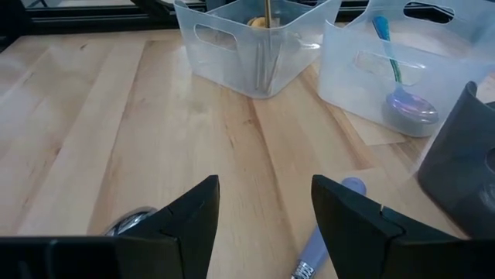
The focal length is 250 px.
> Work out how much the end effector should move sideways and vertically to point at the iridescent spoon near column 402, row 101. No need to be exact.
Translate 13 cm right and 1 cm up.
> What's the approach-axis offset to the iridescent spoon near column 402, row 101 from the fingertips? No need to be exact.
About 13 cm, forward only.
